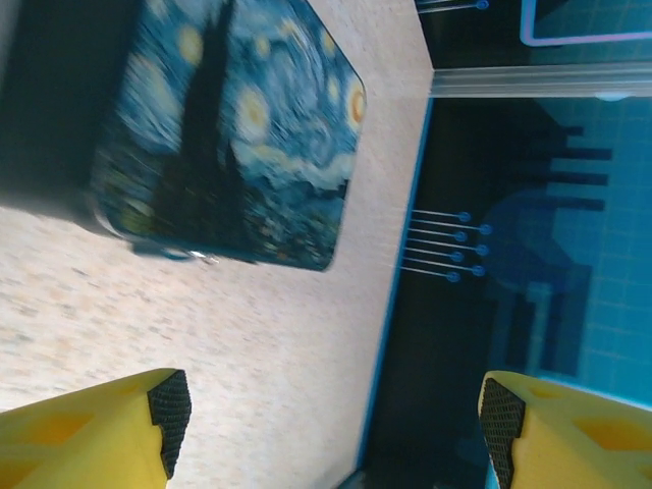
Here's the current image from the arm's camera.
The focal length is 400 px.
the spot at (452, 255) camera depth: 709 millimeters
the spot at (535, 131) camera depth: 691 millimeters
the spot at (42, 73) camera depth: 135 millimeters
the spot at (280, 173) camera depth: 193 millimeters
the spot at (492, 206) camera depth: 698 millimeters
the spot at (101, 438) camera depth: 62 millimeters
